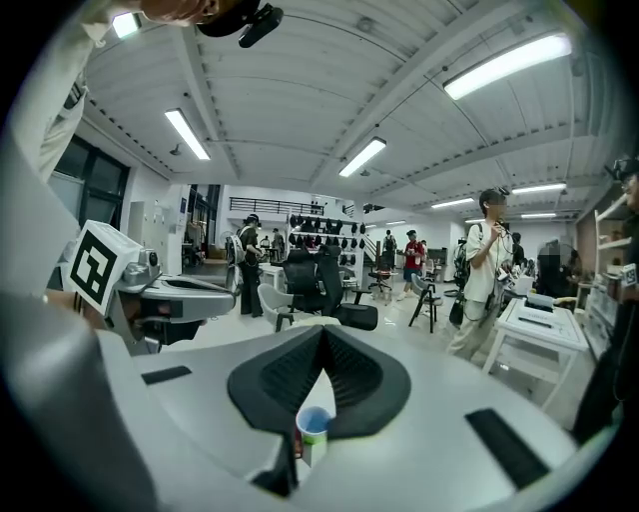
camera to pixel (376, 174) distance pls 3.19 m
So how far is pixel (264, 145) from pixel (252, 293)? 2.46 m
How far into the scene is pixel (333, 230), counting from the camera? 3.72 m
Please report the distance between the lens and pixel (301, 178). 3.73 m
